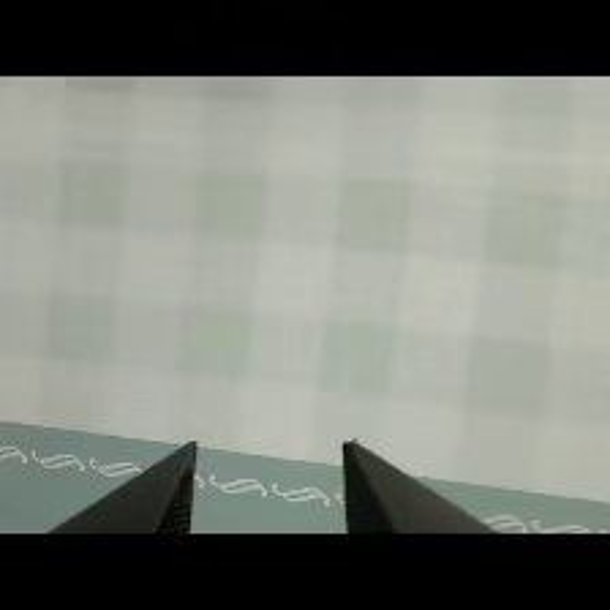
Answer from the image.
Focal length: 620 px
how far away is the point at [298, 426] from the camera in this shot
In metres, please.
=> 0.348 m
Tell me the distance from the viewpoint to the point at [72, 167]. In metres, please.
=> 0.369 m
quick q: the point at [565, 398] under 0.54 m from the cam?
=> Yes
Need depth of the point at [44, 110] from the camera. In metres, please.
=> 0.374 m
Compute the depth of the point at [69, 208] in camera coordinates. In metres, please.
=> 0.367 m
